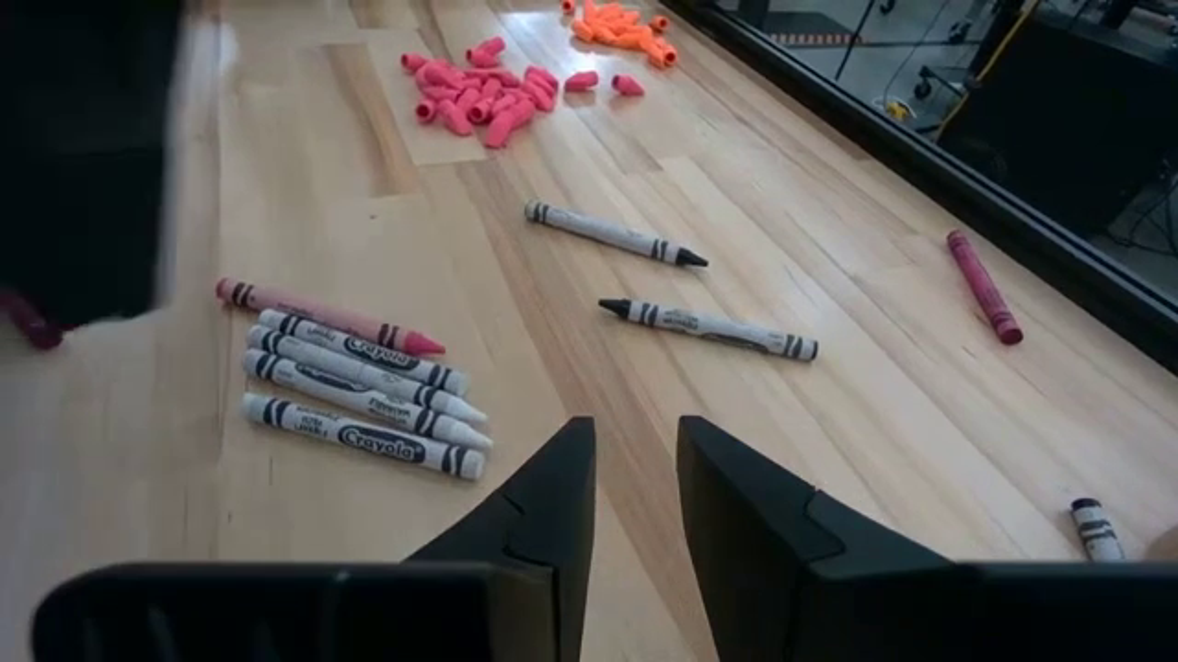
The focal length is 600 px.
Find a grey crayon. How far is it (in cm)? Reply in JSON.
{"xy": [545, 214], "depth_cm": 29.0}
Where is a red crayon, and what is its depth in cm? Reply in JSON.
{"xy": [970, 267], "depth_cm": 30.3}
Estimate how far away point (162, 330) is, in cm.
21.5
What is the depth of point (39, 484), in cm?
16.9
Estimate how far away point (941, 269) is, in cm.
31.0
